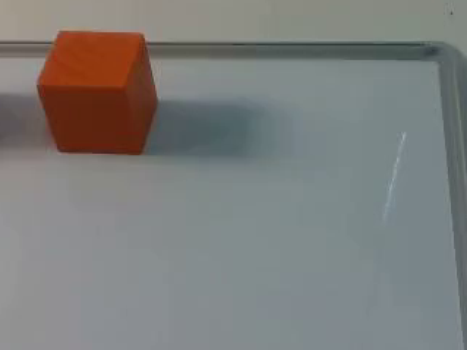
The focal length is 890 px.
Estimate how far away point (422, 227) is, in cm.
47.4
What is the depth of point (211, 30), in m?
0.60
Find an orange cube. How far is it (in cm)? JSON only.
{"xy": [97, 91], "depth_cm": 47.8}
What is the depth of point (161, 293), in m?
0.45
